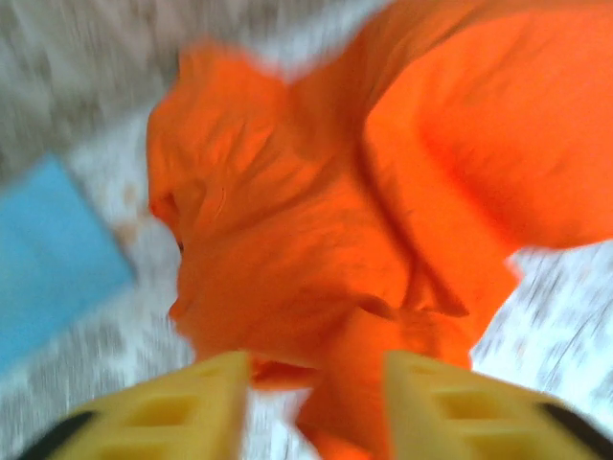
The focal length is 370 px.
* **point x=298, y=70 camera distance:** 503 mm
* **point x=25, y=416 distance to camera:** 372 mm
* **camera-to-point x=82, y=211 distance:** 432 mm
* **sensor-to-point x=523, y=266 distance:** 364 mm
